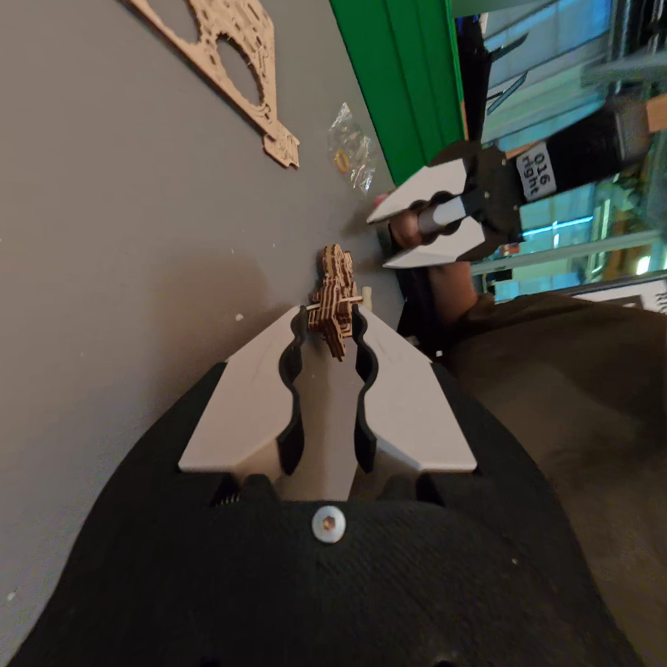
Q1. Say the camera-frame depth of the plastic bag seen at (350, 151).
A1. 0.273 m or so.

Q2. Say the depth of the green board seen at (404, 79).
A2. 0.318 m or so.

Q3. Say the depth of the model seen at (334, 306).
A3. 0.172 m or so.

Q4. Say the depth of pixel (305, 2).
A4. 0.238 m or so.

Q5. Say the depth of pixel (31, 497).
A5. 0.076 m or so.

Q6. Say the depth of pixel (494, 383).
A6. 0.305 m or so.

